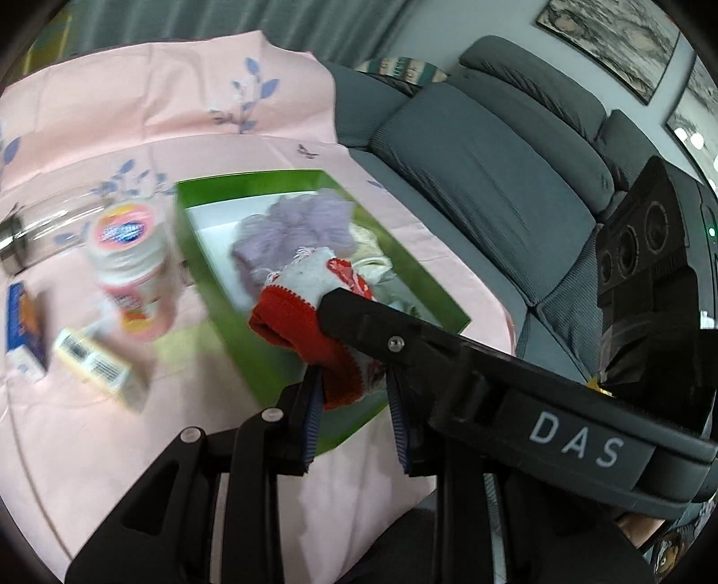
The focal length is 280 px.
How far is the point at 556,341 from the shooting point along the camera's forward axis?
59.4 centimetres

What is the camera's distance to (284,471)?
6.2cm

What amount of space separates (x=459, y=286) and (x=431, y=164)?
0.38 meters

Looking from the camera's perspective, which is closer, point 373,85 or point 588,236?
point 588,236

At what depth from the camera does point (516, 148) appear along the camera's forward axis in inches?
23.69

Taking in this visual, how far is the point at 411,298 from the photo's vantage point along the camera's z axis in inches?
12.23

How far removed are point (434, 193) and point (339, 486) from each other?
0.68 metres

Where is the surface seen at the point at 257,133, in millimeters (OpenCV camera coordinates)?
(-230, -361, 515)

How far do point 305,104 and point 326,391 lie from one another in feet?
2.18

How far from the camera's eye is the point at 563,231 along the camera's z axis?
56.9 cm

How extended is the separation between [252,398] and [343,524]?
12.5 centimetres

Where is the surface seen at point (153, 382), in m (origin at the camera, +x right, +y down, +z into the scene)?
(-0.163, 0.071, 0.164)

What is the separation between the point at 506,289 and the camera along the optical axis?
0.60 meters

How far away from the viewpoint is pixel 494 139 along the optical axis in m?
0.61

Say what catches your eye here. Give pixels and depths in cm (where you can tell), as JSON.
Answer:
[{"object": "box", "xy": [211, 265], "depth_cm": 17.2}, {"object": "cloth", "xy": [134, 108]}, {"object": "jar", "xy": [130, 265], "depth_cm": 12.1}, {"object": "sofa", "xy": [484, 179], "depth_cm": 60.9}]

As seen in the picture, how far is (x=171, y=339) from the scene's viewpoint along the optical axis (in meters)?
0.19

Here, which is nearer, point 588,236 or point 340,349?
point 340,349

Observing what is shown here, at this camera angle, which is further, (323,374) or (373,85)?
(373,85)
